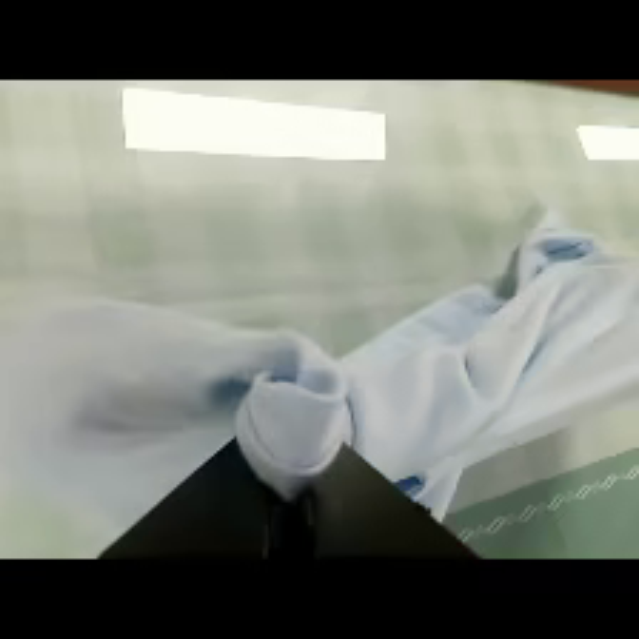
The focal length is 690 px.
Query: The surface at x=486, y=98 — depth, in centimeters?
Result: 61.8 cm from the camera.
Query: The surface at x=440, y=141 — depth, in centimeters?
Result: 57.1 cm from the camera.
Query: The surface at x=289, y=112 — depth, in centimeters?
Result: 50.3 cm from the camera.
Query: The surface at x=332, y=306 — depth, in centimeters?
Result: 46.3 cm from the camera.
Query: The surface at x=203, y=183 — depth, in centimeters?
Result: 44.7 cm from the camera.
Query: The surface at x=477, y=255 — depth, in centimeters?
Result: 55.0 cm from the camera.
